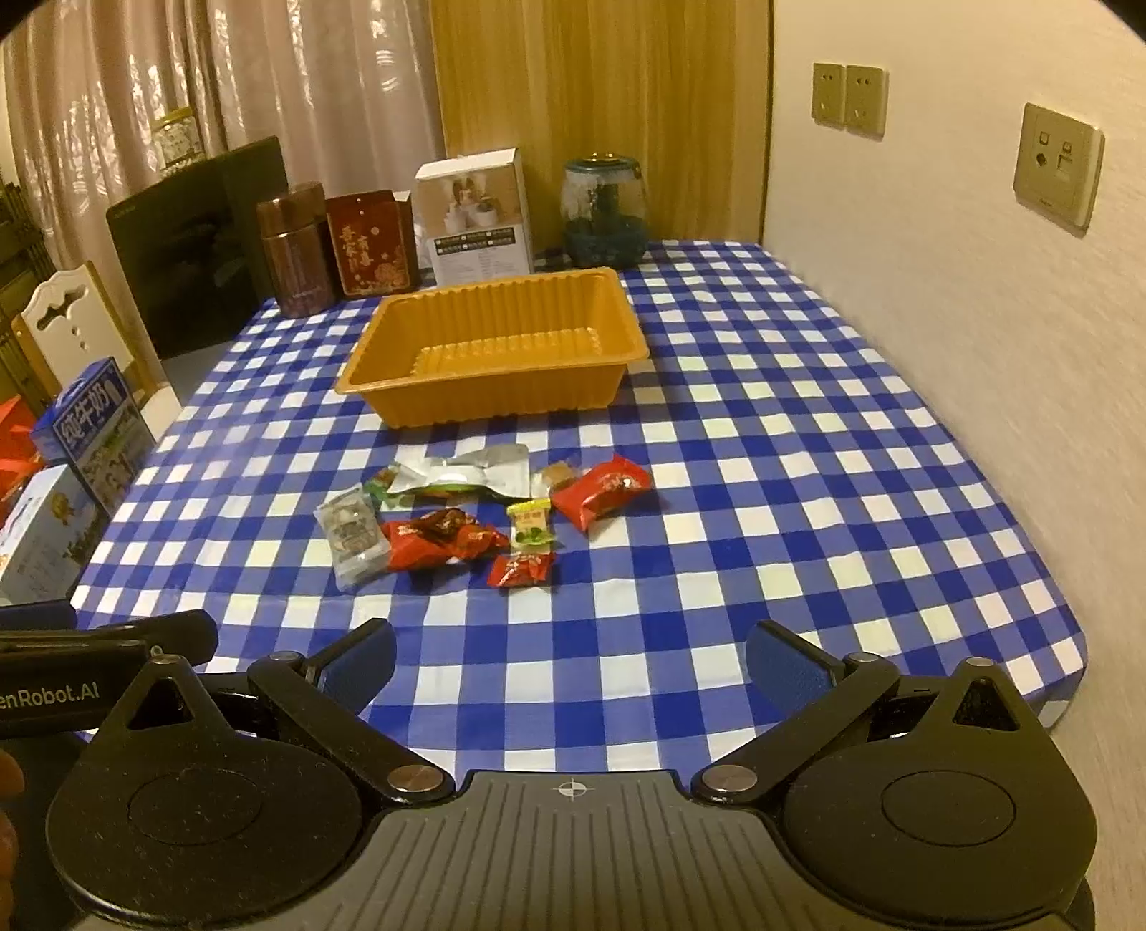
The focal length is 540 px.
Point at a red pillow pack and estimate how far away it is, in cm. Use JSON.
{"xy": [602, 490], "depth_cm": 37.2}
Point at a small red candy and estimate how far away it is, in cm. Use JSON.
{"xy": [522, 570], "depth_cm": 34.1}
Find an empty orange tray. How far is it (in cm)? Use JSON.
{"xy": [629, 337], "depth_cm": 45.7}
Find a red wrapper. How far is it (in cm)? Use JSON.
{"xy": [432, 550], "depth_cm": 35.0}
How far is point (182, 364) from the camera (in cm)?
92.0
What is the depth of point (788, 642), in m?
0.106
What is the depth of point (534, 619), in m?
0.331
